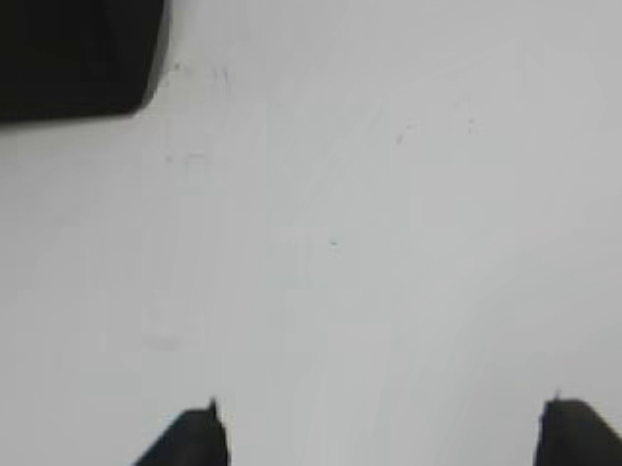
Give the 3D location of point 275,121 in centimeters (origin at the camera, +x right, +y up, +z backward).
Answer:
(-1.6, 5.0, -43.3)

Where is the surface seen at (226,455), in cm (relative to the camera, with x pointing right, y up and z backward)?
(-1.0, -2.6, -11.3)

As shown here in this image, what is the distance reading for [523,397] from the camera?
0.342 metres

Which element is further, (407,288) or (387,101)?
(387,101)

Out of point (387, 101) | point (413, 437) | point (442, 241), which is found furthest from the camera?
point (387, 101)

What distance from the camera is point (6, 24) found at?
408mm

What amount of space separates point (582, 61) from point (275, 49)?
5.65 inches

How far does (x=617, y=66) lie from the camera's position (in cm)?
43.2

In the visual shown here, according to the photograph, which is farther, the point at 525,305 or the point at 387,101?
the point at 387,101

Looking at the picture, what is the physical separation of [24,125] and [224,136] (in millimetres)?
92

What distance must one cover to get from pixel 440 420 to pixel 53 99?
0.739 feet

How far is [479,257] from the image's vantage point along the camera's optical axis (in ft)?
1.245

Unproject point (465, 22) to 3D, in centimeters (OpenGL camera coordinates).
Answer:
(7.4, 10.1, -45.7)

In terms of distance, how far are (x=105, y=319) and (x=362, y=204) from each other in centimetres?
11.3

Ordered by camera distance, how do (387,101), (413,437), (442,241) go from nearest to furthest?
(413,437) < (442,241) < (387,101)

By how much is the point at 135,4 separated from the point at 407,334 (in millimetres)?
193

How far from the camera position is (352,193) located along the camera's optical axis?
405 mm

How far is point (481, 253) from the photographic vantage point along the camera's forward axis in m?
0.381

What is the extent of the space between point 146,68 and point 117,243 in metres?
0.089

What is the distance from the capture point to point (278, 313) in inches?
14.73

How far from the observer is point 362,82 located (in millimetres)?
441

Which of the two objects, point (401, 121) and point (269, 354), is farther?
point (401, 121)

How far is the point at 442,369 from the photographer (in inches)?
13.86
